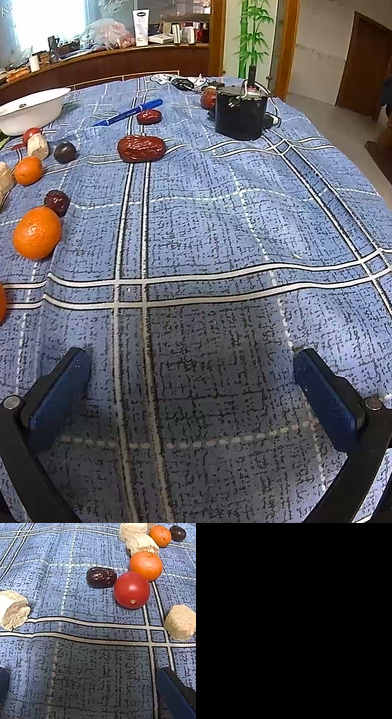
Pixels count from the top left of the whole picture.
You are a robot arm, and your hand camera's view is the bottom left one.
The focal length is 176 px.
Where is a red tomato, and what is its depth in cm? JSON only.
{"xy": [131, 590], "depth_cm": 12.7}
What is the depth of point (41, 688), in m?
0.105
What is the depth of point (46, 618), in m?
0.136
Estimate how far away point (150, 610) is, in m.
0.143
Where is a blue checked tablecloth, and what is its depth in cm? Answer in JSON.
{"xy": [41, 553], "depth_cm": 18.6}
